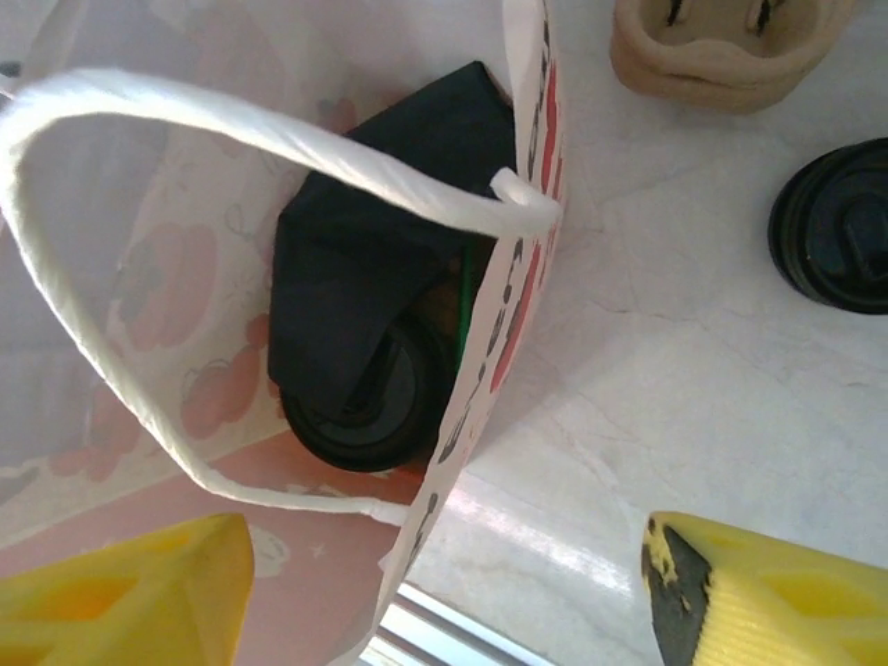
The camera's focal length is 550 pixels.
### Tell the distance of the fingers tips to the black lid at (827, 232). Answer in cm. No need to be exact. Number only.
31

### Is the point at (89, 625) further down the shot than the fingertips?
yes

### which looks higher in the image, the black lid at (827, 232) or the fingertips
the black lid at (827, 232)

